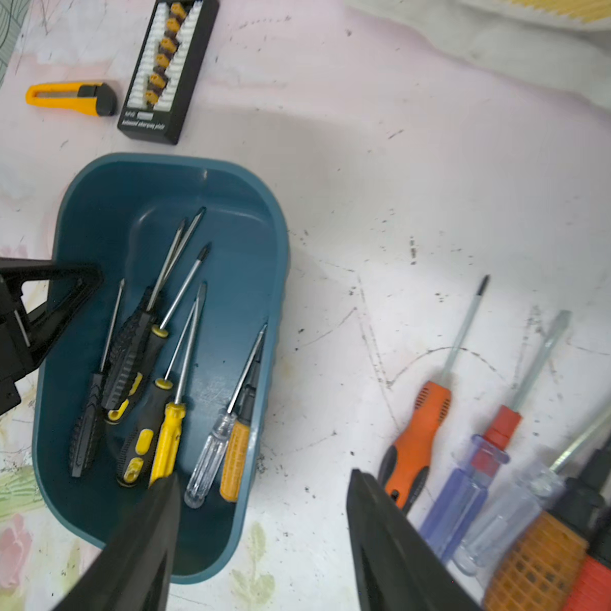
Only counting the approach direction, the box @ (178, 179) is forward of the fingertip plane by 7.5 inches.
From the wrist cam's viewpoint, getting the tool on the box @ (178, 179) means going up.
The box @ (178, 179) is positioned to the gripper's left.
